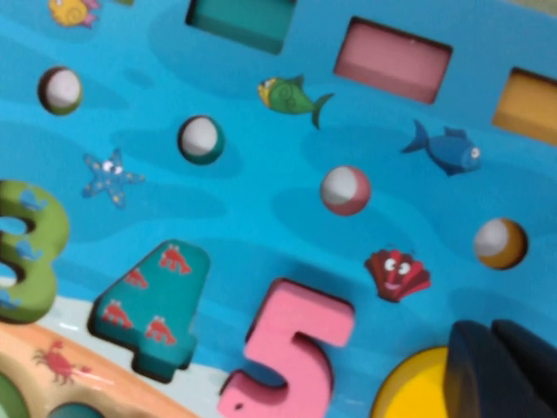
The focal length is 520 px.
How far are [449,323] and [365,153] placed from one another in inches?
1.85

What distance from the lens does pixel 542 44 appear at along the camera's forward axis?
12.1 centimetres

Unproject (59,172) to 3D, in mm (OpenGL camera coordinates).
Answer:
(-56, 11, -139)

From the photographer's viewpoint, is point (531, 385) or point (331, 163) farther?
point (331, 163)

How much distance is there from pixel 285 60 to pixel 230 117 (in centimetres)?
1.9

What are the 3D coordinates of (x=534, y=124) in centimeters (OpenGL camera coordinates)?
(6.2, 2.2, -12.5)

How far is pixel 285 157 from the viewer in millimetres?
131

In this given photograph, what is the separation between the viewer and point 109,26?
132mm

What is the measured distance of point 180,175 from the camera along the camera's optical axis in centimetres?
13.5

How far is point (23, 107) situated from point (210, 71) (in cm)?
5.1

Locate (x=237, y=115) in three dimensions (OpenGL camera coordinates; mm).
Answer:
(-9, 25, -131)

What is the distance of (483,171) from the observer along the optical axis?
0.13m

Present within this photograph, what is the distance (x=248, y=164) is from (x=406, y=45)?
0.155ft

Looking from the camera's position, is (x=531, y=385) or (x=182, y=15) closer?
(x=531, y=385)

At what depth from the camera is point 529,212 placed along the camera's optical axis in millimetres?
126

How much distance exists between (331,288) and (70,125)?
0.08 meters

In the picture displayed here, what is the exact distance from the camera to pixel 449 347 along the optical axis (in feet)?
0.37

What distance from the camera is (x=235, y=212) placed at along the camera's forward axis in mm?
134

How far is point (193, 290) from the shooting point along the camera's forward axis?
0.458 ft

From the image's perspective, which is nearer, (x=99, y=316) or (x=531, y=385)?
(x=531, y=385)

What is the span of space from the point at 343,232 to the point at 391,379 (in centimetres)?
4.0
